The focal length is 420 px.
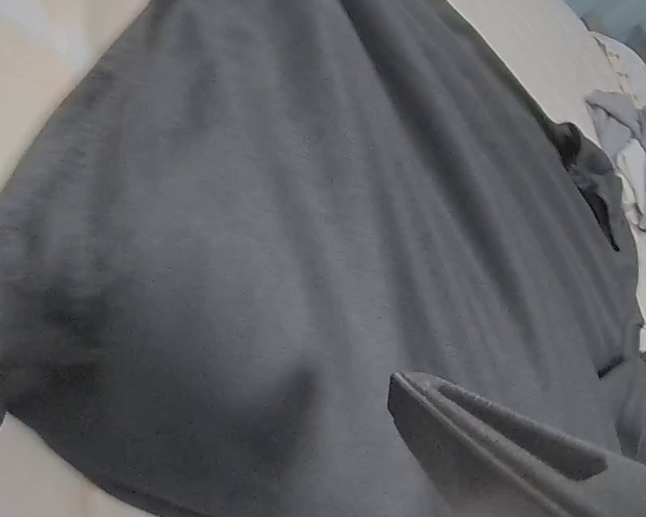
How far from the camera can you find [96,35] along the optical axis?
125 millimetres

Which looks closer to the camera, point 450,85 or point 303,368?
point 303,368

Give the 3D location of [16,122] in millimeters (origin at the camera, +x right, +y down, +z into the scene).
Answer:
(-92, -39, 101)

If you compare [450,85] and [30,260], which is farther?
[450,85]

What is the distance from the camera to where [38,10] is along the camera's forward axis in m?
0.110

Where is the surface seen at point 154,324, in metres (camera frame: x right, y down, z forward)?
(-0.046, 0.020, 0.112)

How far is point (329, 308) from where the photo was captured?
6.11 inches

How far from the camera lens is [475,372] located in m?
0.212

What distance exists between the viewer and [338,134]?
7.49 inches

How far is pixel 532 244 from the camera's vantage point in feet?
0.982

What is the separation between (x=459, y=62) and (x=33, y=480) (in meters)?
0.350

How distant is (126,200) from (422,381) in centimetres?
9.4

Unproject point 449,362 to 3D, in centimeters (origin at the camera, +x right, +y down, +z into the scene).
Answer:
(5.8, 4.7, 19.9)

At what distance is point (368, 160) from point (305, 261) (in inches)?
2.75

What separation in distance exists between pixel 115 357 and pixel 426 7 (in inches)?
12.93

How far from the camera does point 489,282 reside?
0.802ft

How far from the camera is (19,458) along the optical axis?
8.7 cm

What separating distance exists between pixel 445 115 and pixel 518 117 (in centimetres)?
14.1

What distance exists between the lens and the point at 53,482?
9.2cm

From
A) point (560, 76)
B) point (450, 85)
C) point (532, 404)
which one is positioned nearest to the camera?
point (532, 404)

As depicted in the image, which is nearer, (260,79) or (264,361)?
(264,361)

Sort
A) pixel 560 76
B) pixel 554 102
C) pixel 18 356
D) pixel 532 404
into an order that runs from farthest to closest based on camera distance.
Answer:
pixel 560 76 → pixel 554 102 → pixel 532 404 → pixel 18 356
